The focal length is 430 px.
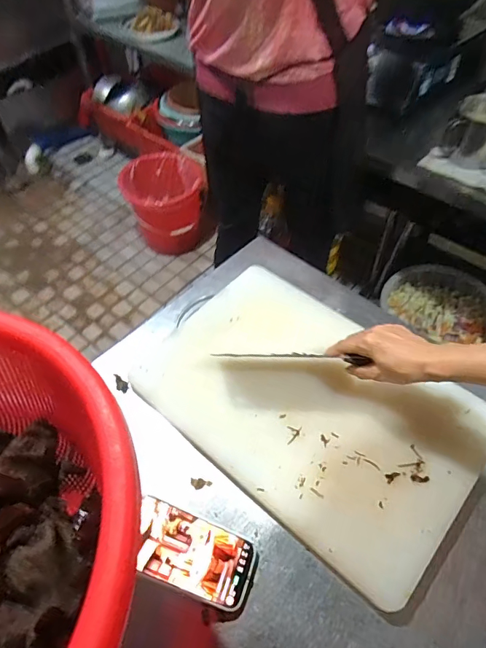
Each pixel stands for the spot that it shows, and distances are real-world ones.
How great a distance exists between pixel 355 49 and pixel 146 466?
109.9cm

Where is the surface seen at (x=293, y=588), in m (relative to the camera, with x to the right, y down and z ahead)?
(0.057, 0.301, 0.478)

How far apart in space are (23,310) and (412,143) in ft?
4.98

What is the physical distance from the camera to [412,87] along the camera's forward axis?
3.768 ft

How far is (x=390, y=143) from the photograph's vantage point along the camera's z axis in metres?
1.30

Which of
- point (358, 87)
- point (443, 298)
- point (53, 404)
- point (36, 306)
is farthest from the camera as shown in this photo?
point (36, 306)

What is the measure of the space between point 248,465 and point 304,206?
4.051ft

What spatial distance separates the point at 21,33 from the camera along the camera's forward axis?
1.88 m

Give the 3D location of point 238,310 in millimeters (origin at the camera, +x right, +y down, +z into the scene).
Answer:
(-7, -22, 689)

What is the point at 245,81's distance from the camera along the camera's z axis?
2.660 ft

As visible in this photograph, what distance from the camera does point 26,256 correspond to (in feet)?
6.11

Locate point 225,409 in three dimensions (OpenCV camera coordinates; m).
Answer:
(-0.024, 0.118, 0.586)

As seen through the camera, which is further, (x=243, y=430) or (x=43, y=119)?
(x=43, y=119)

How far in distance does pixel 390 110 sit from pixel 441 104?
142 millimetres

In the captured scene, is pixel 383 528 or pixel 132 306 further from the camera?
pixel 132 306

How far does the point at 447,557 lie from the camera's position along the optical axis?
486 millimetres

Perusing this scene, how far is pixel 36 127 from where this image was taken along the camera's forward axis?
7.249 feet

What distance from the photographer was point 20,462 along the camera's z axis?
0.40m

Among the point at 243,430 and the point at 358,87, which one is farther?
the point at 358,87

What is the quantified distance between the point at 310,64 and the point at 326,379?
1.817 feet

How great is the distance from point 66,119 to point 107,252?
2.853 ft

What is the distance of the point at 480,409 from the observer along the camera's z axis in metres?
0.57

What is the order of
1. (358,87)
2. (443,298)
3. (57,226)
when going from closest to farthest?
(358,87) < (443,298) < (57,226)
